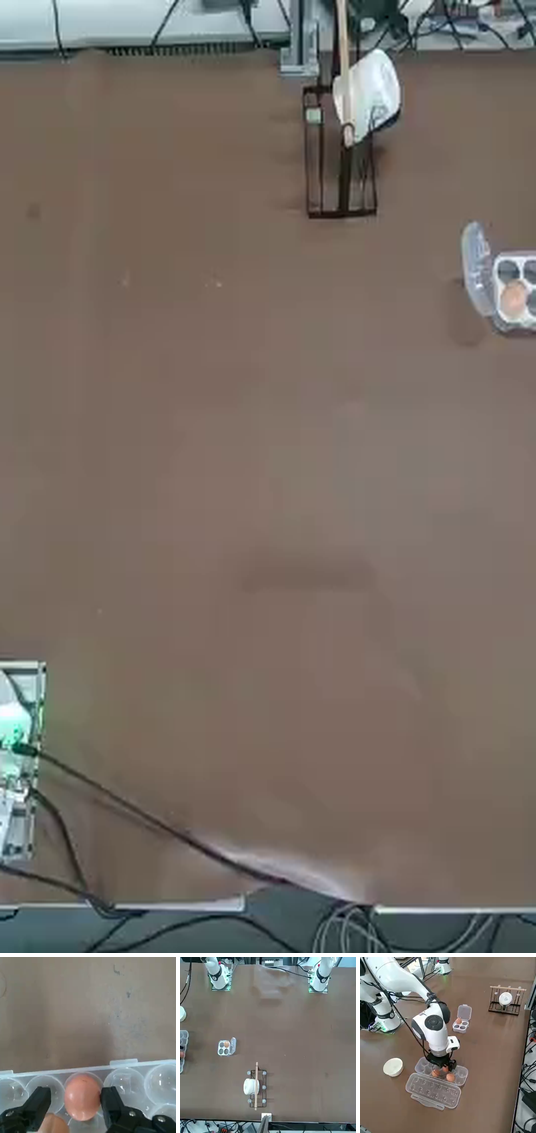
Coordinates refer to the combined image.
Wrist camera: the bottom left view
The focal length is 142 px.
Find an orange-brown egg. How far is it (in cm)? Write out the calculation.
Position in the image: (82, 1095)
Opposite edges: (83, 1072), (83, 1121)
Span in the image = 1121 − 1072 = 49 px
Physical span ≈ 5.0 cm
Depth = focal length × physical span / span in the image = 142 × 5.0 / 49 = 14.5 cm
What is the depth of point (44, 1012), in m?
0.19
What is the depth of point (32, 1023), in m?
0.20
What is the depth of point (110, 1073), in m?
0.17
